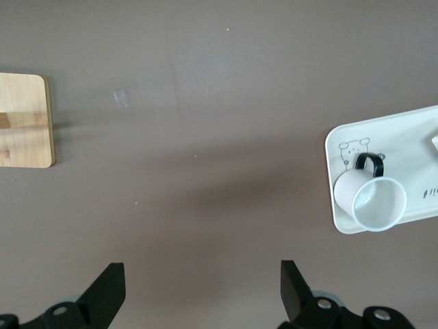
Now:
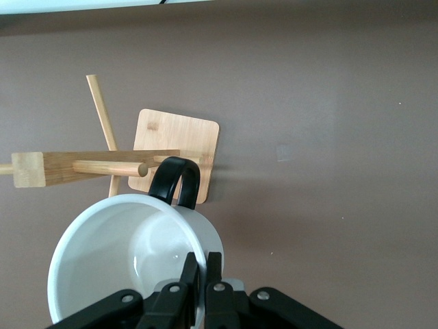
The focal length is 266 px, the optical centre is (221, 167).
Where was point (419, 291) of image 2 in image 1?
[275, 210]
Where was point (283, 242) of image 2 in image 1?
[144, 190]
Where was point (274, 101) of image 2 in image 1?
[99, 43]
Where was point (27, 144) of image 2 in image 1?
out of view
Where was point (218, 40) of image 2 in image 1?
out of view
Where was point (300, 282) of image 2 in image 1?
[169, 225]
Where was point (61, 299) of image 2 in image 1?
out of view
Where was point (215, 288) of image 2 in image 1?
on the gripper
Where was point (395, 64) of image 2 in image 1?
out of view
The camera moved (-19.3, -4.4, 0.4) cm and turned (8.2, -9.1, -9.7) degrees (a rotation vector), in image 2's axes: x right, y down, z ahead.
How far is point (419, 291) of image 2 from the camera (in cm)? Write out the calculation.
In image 1: (275, 210)
Lens distortion: small
Corrected for the turn = (275, 210) rotated by (-8.2, 9.1, 9.7) degrees = (311, 266)
Shift in x = 311 - 419 = -108 px
Pixels from centre = 311 - 221 = 90 px
Depth = (focal length · move right - pixels from centre · move ahead) / shift = (266 · (-19.3) - 90 · 0.4) / (-108) = (-5133.8 - 36) / (-108) = -5169.8 / (-108) = 47.9 cm
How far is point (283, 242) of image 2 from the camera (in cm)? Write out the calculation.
In image 1: (144, 190)
Lens distortion: small
Corrected for the turn = (144, 190) rotated by (-8.2, 9.1, 9.7) degrees = (181, 218)
Shift in x = 181 - 283 = -102 px
Pixels from centre = 181 - 221 = -40 px
Depth = (focal length · move right - pixels from centre · move ahead) / shift = (266 · (-19.3) - (-40) · 0.4) / (-102) = (-5133.8 - (-16)) / (-102) = -5117.8 / (-102) = 50.2 cm
